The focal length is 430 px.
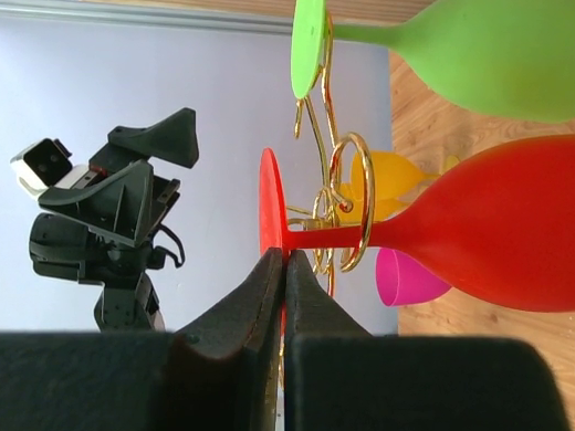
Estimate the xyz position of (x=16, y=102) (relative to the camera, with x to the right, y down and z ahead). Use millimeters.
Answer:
(-563, -236, 901)

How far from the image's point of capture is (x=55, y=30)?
3.019 feet

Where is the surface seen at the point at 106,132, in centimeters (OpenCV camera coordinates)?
(-38.7, -18.0, 93.0)

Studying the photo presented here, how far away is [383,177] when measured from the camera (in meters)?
0.67

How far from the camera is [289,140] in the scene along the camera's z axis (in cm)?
99.7

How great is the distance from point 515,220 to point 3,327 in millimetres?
997

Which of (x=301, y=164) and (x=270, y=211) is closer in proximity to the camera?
(x=270, y=211)

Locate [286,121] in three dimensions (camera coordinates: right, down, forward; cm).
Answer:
(-0.1, -22.1, 99.8)

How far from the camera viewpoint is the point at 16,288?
0.89 metres

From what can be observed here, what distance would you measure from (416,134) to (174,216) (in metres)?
0.54

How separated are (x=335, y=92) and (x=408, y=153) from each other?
257mm

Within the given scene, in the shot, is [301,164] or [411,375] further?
[301,164]

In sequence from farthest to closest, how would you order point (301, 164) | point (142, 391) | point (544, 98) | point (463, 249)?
point (301, 164)
point (544, 98)
point (463, 249)
point (142, 391)

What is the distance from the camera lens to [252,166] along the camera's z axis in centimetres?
98.1

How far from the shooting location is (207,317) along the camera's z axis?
88mm

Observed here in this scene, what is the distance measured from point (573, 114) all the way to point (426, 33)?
100mm

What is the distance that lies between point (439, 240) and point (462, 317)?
1.927ft

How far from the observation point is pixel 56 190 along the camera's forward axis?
16.06 inches

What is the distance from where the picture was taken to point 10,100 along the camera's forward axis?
90.0 cm

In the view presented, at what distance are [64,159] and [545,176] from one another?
454 mm

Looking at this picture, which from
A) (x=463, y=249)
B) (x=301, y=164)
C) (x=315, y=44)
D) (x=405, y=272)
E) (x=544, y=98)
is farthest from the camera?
(x=301, y=164)

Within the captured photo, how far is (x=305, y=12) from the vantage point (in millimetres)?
241

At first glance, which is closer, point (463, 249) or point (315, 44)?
point (463, 249)
